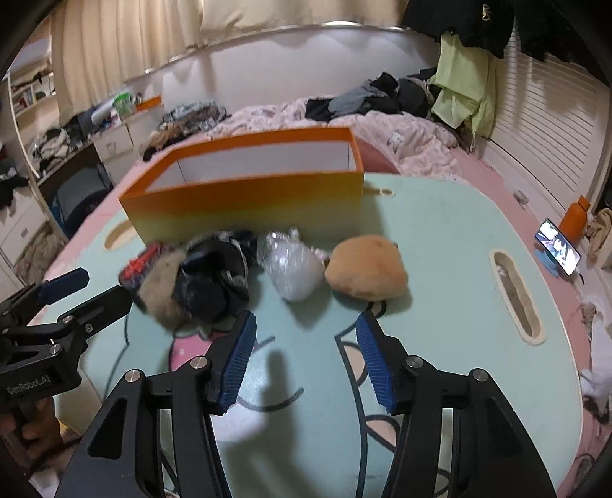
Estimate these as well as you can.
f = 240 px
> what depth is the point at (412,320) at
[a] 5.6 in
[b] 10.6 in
a
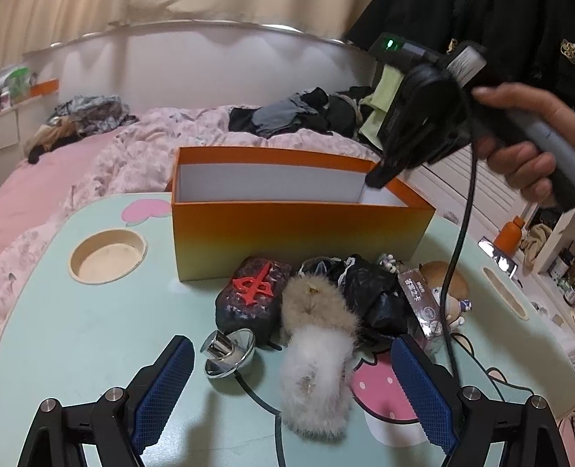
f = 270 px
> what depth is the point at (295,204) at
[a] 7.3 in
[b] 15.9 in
a
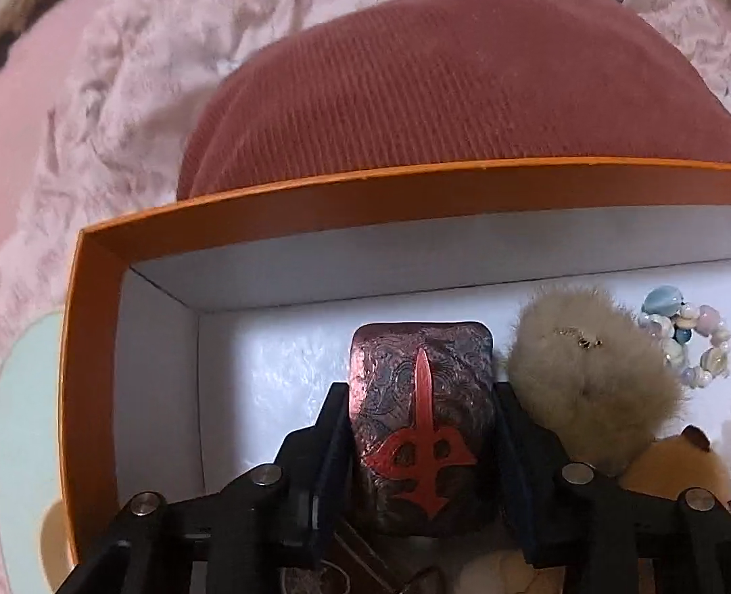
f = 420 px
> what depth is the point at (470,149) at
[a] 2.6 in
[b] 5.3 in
b
